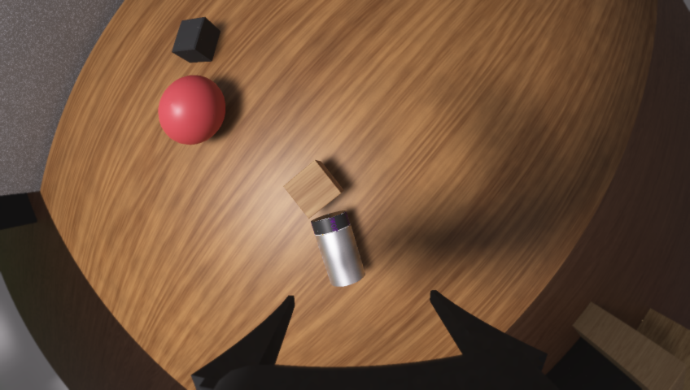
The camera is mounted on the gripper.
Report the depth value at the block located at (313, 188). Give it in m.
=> 0.214 meters
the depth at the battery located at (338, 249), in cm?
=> 21.9 centimeters
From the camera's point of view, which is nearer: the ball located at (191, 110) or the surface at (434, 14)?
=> The ball located at (191, 110)
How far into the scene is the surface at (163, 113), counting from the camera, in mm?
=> 186 millimeters
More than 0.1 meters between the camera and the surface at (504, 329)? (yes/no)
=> Yes
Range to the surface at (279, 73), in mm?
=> 241 millimeters
